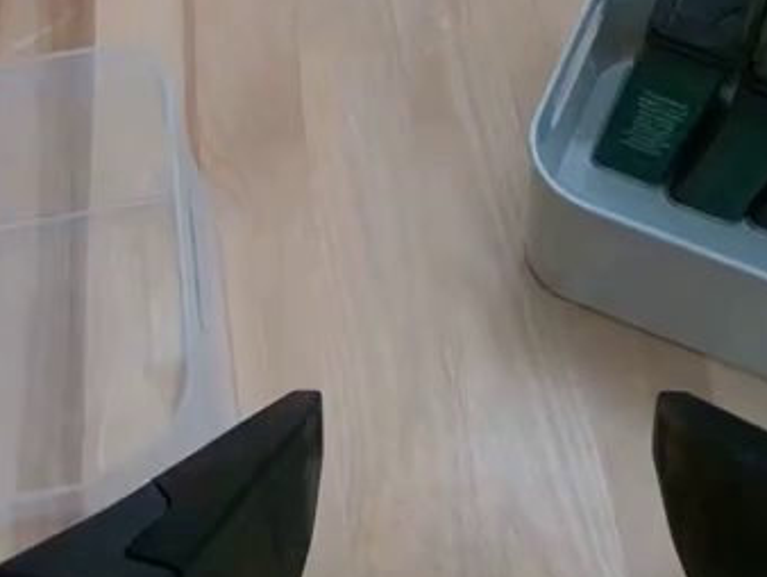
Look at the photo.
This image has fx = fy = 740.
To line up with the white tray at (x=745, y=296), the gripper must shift right.
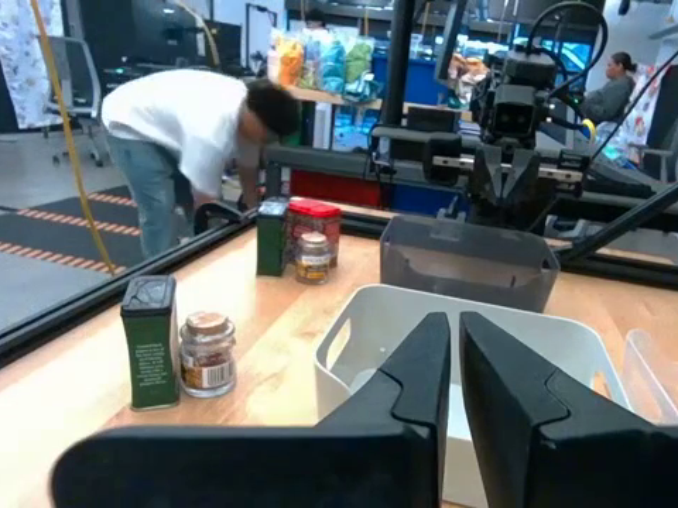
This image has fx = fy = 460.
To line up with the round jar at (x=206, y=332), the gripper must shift left.
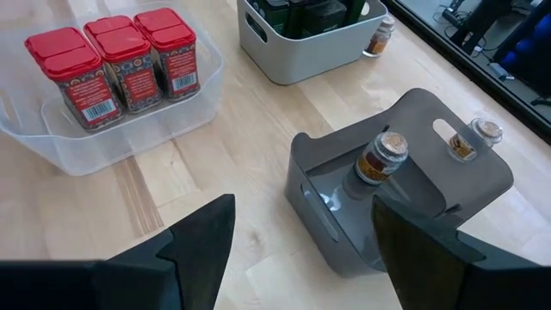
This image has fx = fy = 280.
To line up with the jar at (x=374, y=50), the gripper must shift right.
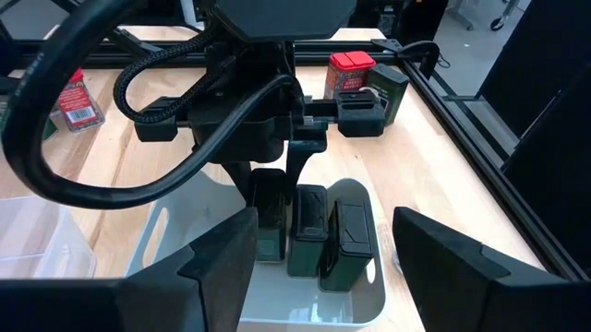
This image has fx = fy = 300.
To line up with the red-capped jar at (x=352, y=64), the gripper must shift right.
